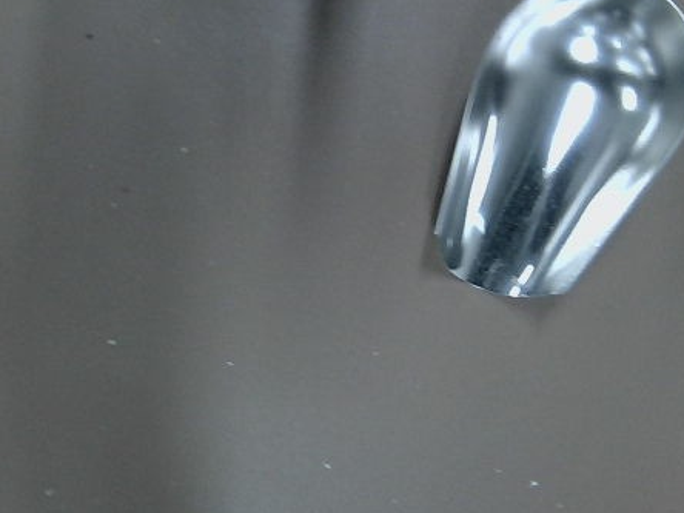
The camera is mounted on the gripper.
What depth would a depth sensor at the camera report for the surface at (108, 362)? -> 33.1 cm, roughly.
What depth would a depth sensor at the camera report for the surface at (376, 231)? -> 34.4 cm, roughly.
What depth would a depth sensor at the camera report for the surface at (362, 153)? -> 34.4 cm, roughly.
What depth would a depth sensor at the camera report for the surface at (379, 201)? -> 34.5 cm, roughly.
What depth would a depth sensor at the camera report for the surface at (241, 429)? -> 33.7 cm, roughly.
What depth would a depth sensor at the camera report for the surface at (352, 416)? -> 34.3 cm, roughly.
